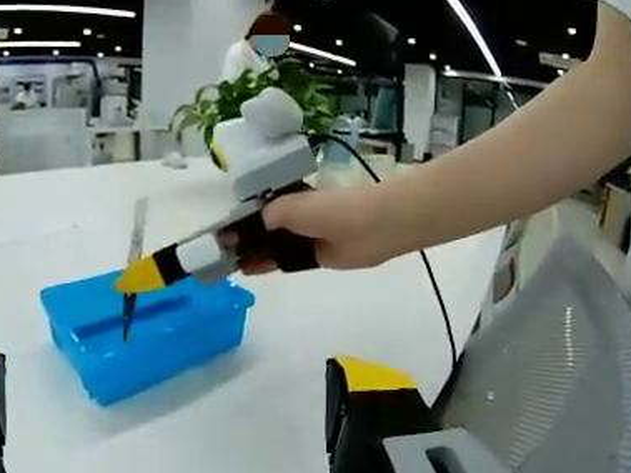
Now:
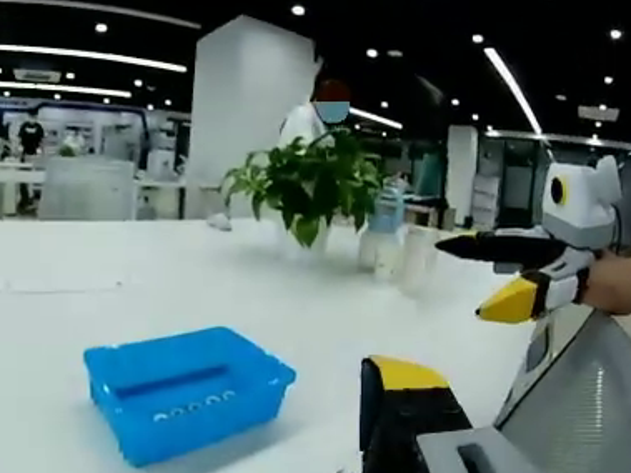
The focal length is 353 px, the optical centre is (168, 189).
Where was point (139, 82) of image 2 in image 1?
[88, 31]
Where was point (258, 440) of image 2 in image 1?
[224, 369]
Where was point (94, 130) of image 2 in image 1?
[45, 83]
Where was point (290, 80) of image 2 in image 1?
[240, 21]
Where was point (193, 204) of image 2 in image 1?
[148, 146]
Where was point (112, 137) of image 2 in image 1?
[63, 88]
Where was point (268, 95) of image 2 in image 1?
[219, 36]
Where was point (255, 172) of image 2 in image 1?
[205, 106]
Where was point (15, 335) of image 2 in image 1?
out of view
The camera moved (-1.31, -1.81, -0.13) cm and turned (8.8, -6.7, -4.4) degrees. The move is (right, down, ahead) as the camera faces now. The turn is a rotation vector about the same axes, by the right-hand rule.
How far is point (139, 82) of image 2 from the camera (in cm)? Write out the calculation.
In image 1: (88, 31)
Lens distortion: too large to triangulate
Depth by eye ≈ 495.6 cm
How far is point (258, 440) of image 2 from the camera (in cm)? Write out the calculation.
In image 1: (224, 369)
Lens distortion: too large to triangulate
Depth by eye ≈ 24.6 cm
